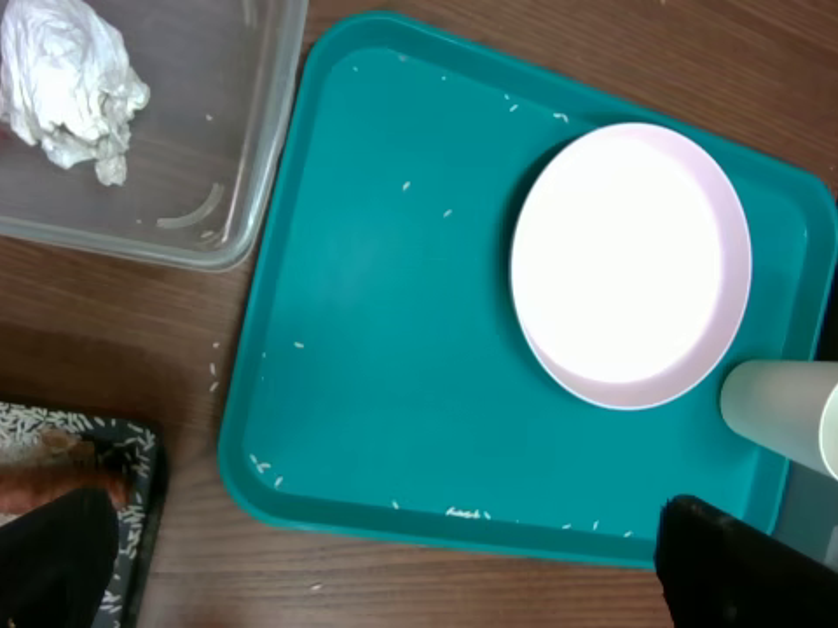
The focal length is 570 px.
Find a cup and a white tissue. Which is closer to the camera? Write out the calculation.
Cup: at (824, 410), depth ~ 33.5 cm
White tissue: at (70, 96), depth ~ 25.7 cm
Compare the depths: 25.7 < 33.5
Closer to the camera: white tissue
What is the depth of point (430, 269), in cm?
35.2
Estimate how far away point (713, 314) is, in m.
0.402
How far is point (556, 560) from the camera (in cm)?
39.5
